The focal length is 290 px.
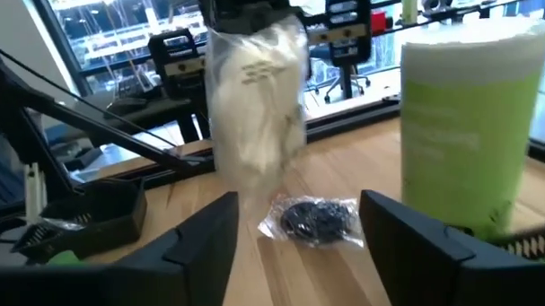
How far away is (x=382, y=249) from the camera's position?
0.088 meters

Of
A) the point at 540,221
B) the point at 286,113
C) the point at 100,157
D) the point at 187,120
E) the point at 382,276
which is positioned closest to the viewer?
the point at 382,276

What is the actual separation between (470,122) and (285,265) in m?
0.232

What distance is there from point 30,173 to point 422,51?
1.960 feet

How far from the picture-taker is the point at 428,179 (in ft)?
0.881

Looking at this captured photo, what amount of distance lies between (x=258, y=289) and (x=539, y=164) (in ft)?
1.349

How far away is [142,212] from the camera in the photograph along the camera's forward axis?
44.6cm

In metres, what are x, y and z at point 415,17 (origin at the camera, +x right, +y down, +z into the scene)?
(1.067, -1.014, 2.142)

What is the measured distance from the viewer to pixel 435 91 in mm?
229

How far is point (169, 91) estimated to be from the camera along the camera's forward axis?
256 mm

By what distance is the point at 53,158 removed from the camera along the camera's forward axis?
505 mm

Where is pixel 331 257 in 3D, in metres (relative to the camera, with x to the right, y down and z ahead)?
(0.067, 0.117, 0.328)

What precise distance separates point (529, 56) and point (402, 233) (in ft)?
0.694

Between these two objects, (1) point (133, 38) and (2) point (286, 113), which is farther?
(1) point (133, 38)

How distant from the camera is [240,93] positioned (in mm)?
136

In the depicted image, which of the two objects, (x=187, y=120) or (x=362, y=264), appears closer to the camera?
(x=362, y=264)

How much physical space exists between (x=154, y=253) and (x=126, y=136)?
20.30 inches

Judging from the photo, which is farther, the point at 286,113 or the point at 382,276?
the point at 286,113

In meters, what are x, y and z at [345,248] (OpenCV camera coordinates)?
(0.084, 0.110, 0.336)

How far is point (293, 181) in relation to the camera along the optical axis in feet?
1.580

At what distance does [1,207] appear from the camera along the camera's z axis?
0.565 meters

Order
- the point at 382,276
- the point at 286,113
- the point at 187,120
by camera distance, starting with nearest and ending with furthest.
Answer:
the point at 382,276
the point at 286,113
the point at 187,120

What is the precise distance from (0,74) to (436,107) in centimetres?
58.1
